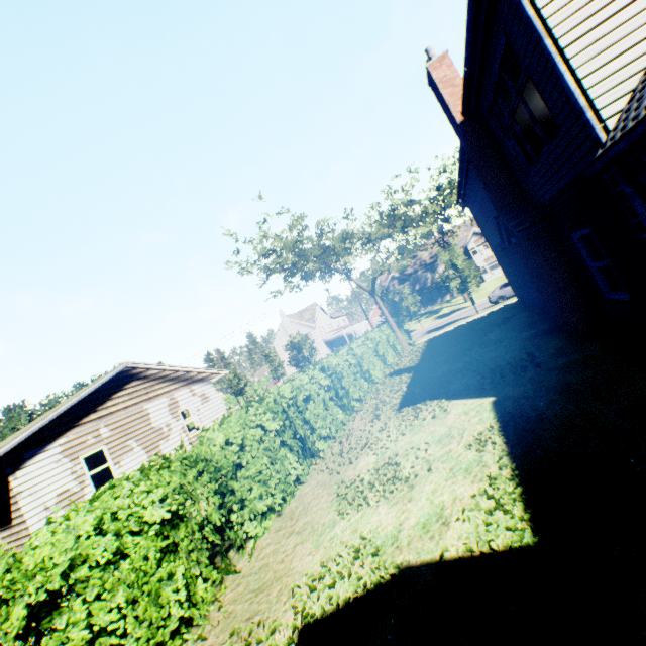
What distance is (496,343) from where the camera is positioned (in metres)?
12.2

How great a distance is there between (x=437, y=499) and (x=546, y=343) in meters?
6.55

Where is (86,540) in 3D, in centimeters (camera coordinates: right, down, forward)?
(-323, 296, 440)

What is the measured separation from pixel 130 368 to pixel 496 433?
1641cm

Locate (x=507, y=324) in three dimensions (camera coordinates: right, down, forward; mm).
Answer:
(7935, 65, 13914)

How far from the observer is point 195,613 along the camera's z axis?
481 cm

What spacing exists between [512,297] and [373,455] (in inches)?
1107

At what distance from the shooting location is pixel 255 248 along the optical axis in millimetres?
23484

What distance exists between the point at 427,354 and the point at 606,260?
38.8 ft

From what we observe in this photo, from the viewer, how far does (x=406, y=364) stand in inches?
695

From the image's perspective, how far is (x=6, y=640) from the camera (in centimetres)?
340

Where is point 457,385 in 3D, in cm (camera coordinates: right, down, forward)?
(411, 189, 986)

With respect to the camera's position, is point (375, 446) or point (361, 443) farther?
point (361, 443)

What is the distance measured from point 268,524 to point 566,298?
8976 millimetres

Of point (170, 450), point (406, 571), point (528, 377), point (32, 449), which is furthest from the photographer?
point (170, 450)

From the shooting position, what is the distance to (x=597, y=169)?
170 inches

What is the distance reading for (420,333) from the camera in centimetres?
3850

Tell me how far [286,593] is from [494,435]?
4312 millimetres

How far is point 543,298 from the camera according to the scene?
9.77 meters

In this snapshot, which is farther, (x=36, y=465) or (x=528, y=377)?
(x=36, y=465)

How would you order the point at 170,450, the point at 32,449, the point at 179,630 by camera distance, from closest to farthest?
the point at 179,630, the point at 32,449, the point at 170,450

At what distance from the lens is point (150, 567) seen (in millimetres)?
4637

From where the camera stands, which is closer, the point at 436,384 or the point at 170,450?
the point at 436,384
